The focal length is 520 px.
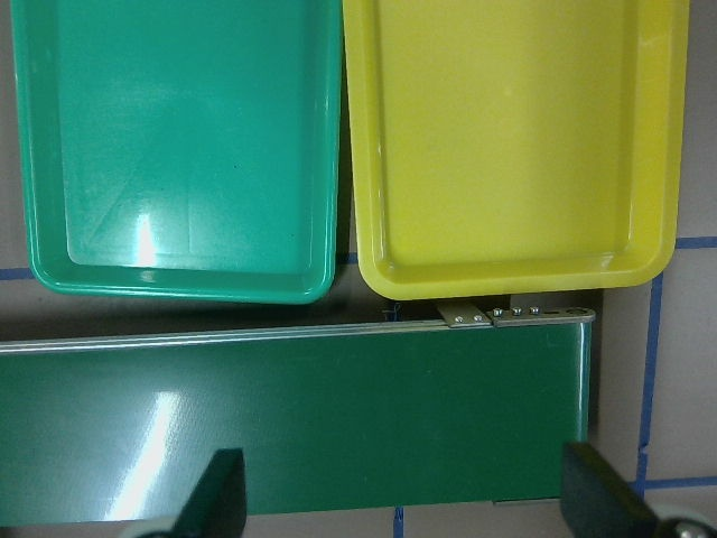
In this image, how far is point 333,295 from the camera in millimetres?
464

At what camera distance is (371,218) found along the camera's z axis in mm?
422

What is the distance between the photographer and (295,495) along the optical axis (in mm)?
425

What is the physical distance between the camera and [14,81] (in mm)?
422

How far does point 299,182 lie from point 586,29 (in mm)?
265

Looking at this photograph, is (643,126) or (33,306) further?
(33,306)

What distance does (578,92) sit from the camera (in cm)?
43.2

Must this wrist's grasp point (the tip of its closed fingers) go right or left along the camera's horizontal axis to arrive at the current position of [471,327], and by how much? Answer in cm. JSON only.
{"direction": "right", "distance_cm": 7.3}

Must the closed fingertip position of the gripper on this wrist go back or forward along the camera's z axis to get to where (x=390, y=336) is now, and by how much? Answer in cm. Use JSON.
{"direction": "forward", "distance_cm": 23.9}

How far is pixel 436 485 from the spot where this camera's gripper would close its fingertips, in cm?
29.7

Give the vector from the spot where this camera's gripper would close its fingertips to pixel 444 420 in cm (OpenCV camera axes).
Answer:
(5.4, 6.3, 25.4)

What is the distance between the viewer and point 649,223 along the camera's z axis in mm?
438

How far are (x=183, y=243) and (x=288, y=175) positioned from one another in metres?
0.109

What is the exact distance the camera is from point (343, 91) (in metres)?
0.422

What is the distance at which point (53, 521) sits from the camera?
42.5cm

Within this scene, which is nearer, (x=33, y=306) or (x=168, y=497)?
(x=168, y=497)

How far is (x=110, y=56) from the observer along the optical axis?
41.9cm

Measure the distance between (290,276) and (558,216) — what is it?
9.37 inches

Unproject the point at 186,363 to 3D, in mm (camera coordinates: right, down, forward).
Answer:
(-134, 73, 400)

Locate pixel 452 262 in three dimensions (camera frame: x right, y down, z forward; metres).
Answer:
(0.080, -0.005, 0.457)

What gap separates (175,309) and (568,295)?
1.151ft

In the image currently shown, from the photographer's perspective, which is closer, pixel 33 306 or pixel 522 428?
pixel 522 428

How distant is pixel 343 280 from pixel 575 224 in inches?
8.19

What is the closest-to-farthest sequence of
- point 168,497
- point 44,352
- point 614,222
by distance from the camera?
point 44,352 → point 168,497 → point 614,222

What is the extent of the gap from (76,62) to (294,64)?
175 millimetres

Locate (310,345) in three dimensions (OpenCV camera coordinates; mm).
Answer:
(-38, 59, 399)

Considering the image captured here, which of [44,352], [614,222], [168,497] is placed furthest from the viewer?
[614,222]
